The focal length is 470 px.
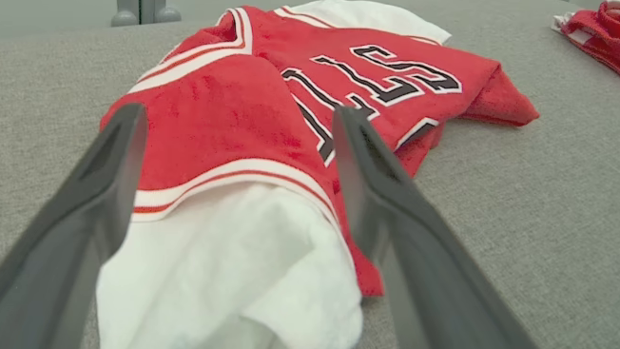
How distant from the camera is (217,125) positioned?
228mm

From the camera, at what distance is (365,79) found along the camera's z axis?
0.277 meters

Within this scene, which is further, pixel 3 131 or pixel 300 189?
pixel 3 131

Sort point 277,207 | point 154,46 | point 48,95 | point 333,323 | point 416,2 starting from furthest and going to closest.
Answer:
point 416,2
point 154,46
point 48,95
point 277,207
point 333,323

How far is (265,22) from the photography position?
357mm

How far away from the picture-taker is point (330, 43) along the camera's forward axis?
0.310m

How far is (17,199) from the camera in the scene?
0.210 m

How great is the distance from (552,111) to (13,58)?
1.309ft

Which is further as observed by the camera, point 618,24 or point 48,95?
point 618,24

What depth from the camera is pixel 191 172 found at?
8.54 inches

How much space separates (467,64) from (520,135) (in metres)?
0.072

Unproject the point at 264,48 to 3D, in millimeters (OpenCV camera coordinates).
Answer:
(-29, -84, 304)

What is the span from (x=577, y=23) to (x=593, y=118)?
0.146 meters

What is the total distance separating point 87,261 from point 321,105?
19.4cm

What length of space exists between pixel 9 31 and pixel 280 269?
1.992 feet

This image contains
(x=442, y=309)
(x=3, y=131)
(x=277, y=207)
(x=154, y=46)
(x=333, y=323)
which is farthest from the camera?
(x=154, y=46)

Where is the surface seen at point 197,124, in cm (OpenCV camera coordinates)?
(-5.7, -2.5, 23.2)

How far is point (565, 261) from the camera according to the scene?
26.9 cm

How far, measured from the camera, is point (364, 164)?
3.54 inches

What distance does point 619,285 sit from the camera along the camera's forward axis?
26.9 cm

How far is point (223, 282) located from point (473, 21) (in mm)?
434

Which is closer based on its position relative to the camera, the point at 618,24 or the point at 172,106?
the point at 172,106

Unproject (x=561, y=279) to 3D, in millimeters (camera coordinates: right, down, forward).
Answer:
(121, 49, 260)
